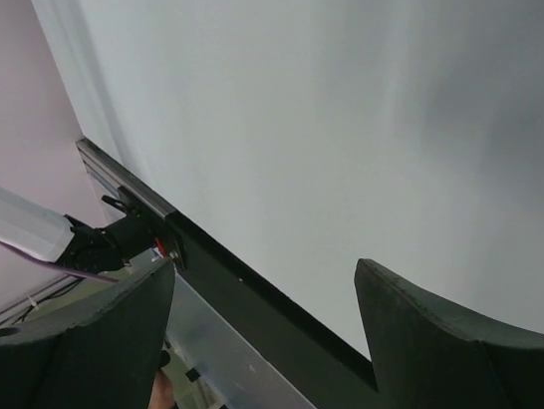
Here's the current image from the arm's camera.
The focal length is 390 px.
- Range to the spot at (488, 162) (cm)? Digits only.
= 17.5
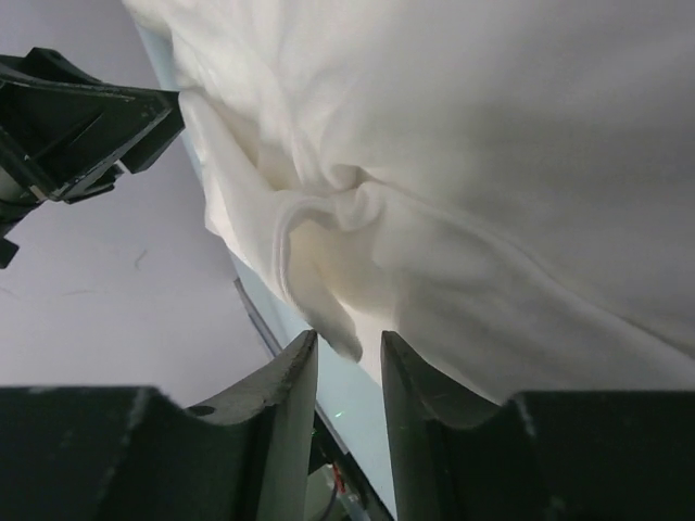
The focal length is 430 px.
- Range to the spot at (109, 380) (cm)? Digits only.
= 74.4
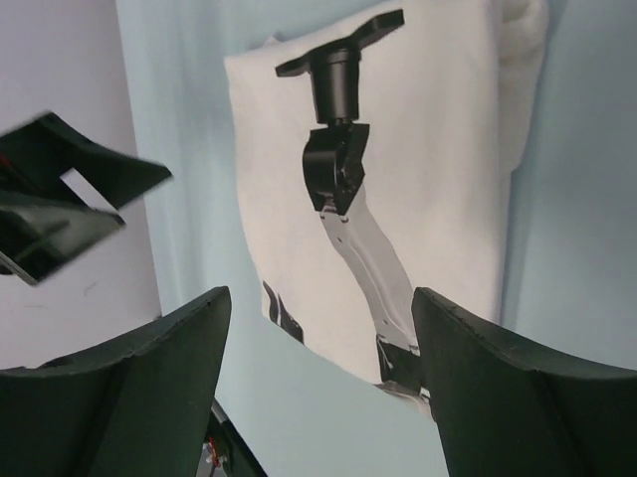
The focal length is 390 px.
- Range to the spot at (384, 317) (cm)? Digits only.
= 24.9
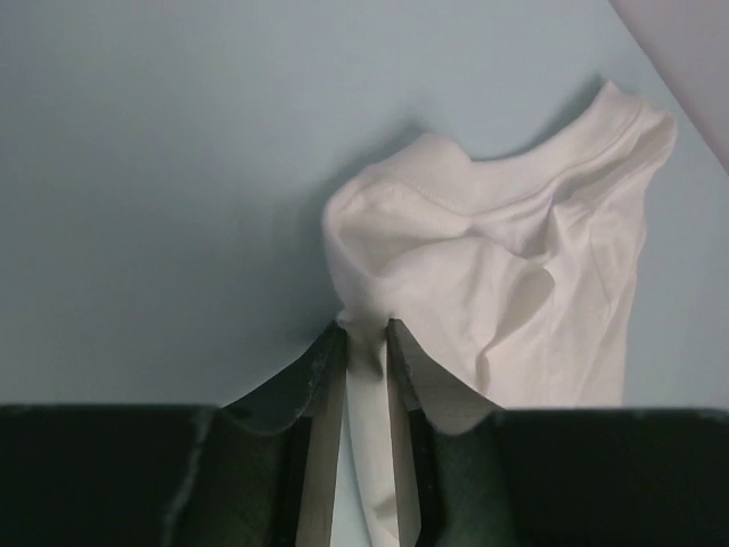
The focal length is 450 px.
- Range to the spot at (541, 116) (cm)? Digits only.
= 19.6
